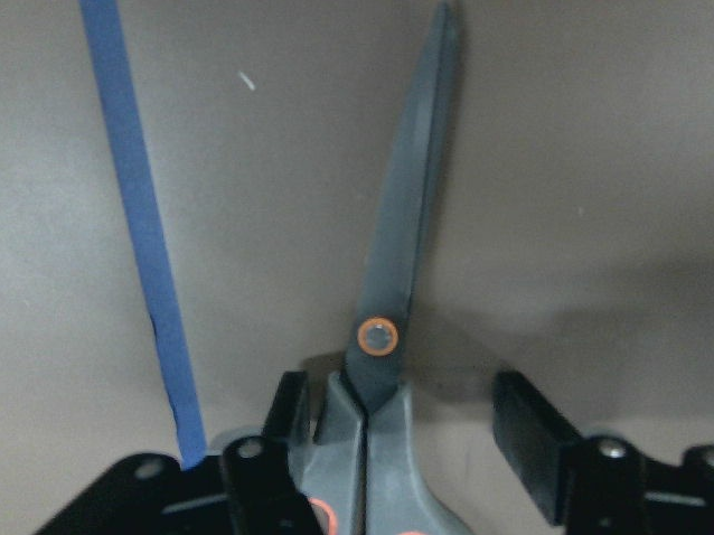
Prompt: How far away does pixel (363, 50) sit from the point where this was shot?
A) 192 mm
B) 126 mm
Response: B) 126 mm

Prompt: Pixel (532, 187) and pixel (363, 50): distance?
A) 6 mm
B) 26 mm
C) 53 mm
D) 12 mm
Response: C) 53 mm

Prompt: which one closer to camera, pixel (475, 497) or pixel (520, 250)?
A) pixel (520, 250)
B) pixel (475, 497)
Response: A) pixel (520, 250)

